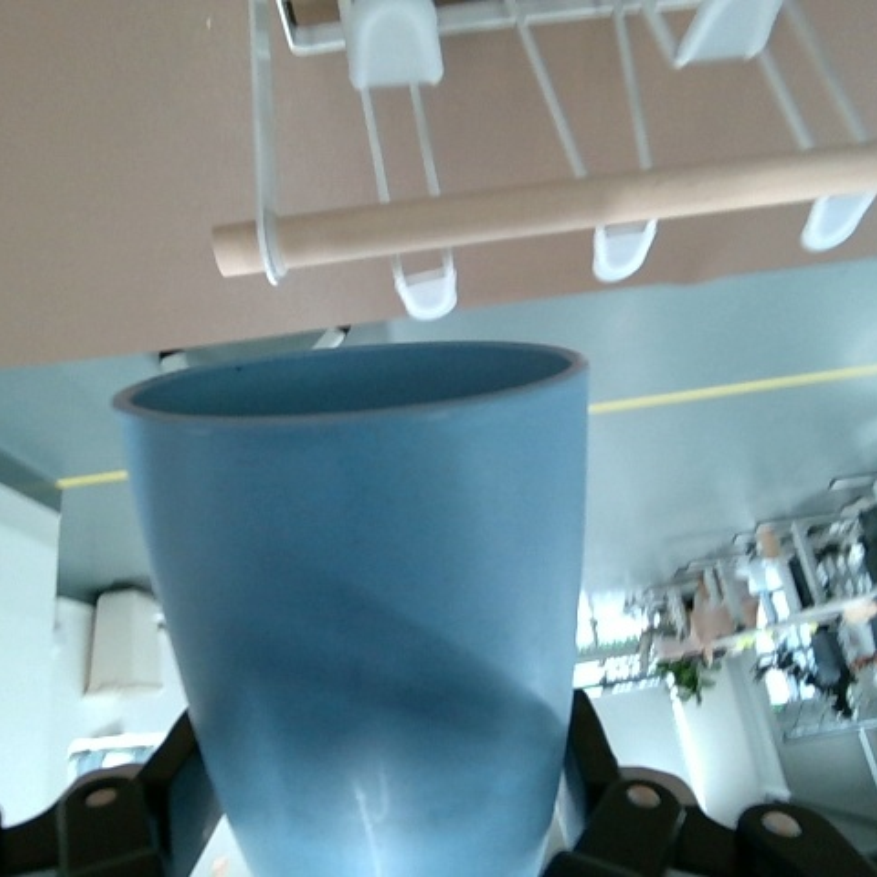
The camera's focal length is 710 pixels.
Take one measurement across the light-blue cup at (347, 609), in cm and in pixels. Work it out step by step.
Real span: about 6.1 cm
Endpoints: (163, 609), (576, 609)
Apparent span = 576 - 163 = 413 px
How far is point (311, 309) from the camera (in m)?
0.510
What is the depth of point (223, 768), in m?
0.107
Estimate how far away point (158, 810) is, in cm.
11.6
